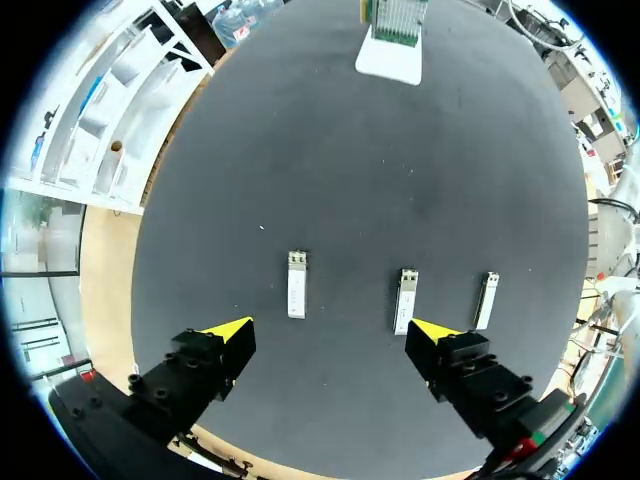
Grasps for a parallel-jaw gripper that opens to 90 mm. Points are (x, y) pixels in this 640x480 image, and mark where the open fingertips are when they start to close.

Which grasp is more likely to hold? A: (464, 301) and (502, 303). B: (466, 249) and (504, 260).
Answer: A

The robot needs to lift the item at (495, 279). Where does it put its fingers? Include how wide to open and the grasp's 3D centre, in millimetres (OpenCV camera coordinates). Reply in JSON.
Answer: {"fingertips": [[471, 300], [496, 302]], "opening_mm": 36, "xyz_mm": [152, 56, 160]}

